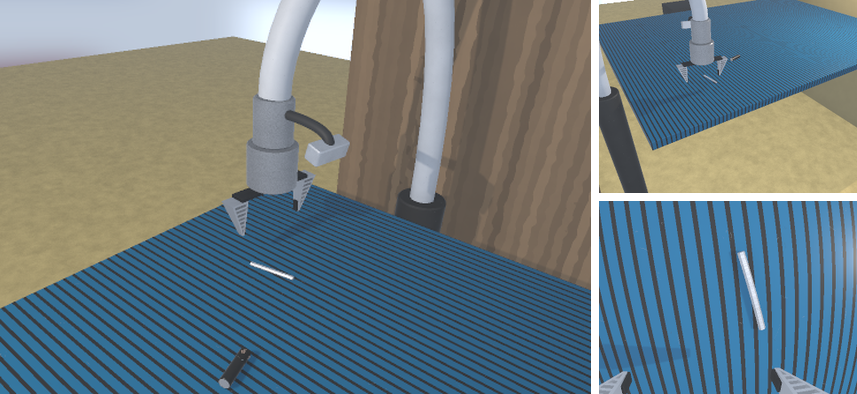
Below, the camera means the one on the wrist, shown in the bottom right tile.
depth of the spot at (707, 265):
7.2 inches
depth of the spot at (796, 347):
8.4 inches
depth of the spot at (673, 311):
7.4 inches
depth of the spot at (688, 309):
7.5 inches
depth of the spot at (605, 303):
7.0 inches
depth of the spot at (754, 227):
7.0 inches
